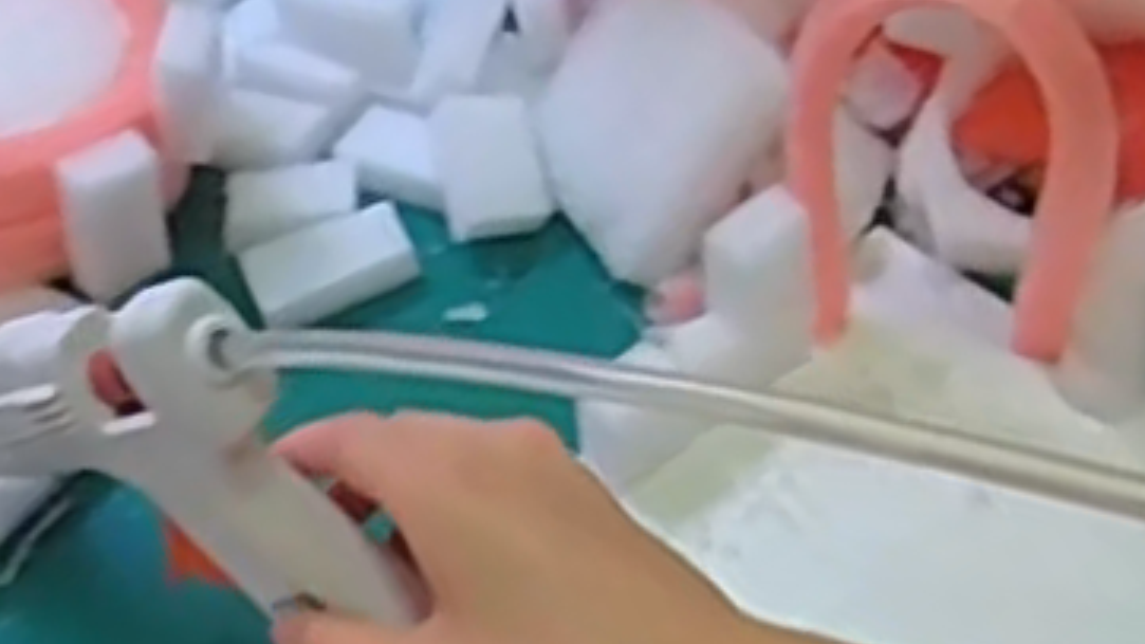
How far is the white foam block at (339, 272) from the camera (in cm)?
54.5
